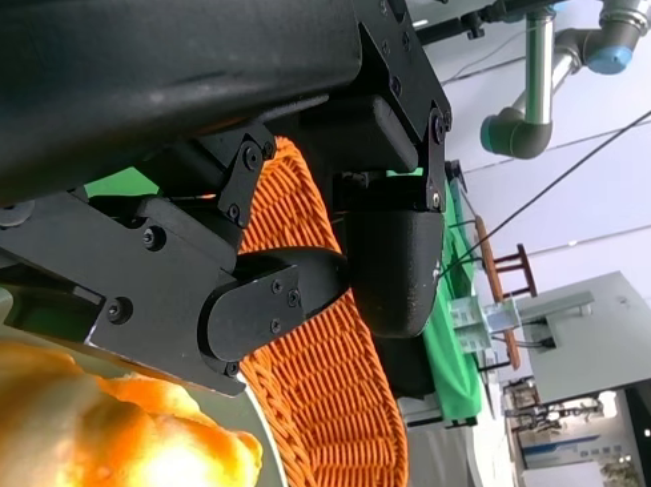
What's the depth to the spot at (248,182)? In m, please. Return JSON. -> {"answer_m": 0.123}
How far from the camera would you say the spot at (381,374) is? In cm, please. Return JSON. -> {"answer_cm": 43.7}
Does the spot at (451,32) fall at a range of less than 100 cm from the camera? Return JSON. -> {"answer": true}
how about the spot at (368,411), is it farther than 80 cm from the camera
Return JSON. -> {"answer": false}
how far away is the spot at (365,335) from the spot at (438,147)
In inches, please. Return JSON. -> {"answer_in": 12.2}
